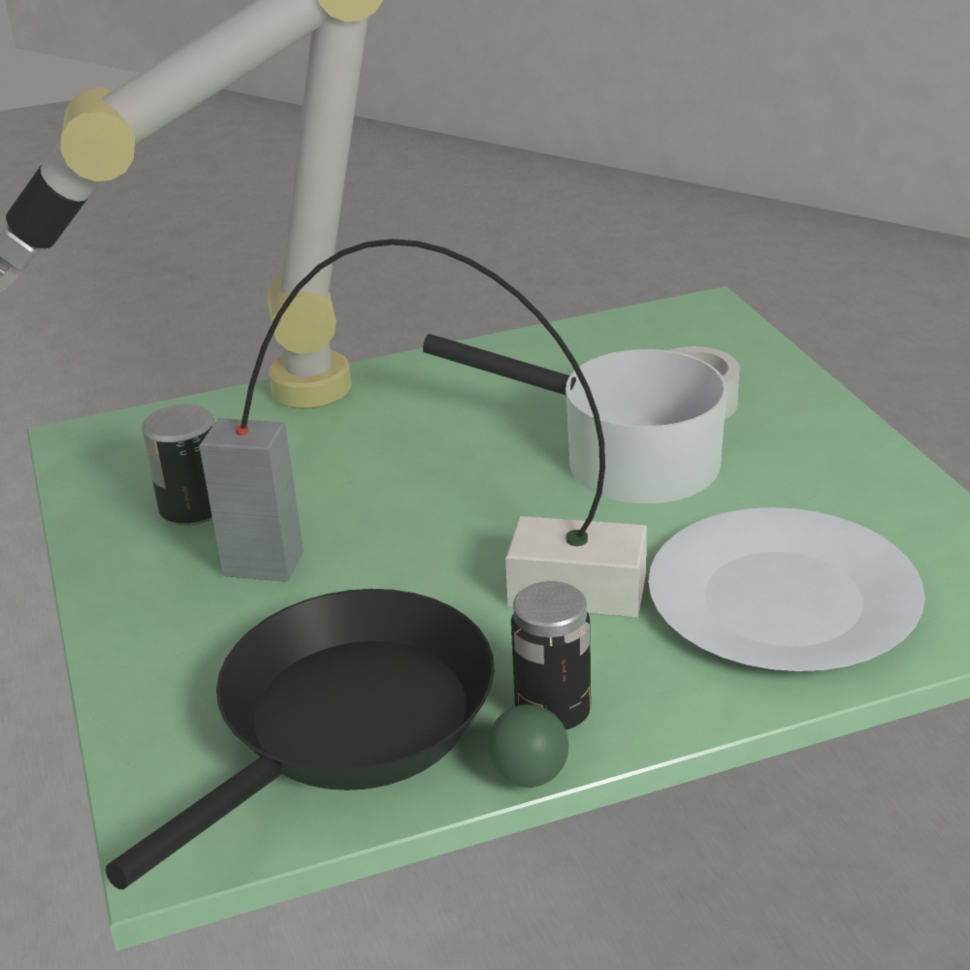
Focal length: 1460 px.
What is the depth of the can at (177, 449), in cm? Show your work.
True size ≈ 12.5 cm
Endpoints: (177, 404), (177, 524)
Size in pixels = 524 - 404 = 120 px
Distance from the camera = focal length · true size / size in pixels = 1460 · 12.5 / 120 = 152.1 cm
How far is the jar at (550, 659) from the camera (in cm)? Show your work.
True size ≈ 10.9 cm
Endpoints: (550, 581), (550, 711)
Size in pixels = 711 - 581 = 130 px
Distance from the camera = focal length · true size / size in pixels = 1460 · 10.9 / 130 = 122.4 cm
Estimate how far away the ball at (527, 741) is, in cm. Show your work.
True size ≈ 6.5 cm
Endpoints: (527, 704), (527, 787)
Size in pixels = 787 - 704 = 83 px
Distance from the camera = focal length · true size / size in pixels = 1460 · 6.5 / 83 = 114.3 cm
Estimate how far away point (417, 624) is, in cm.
134.8
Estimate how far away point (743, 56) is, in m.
4.20
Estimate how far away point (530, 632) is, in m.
1.20
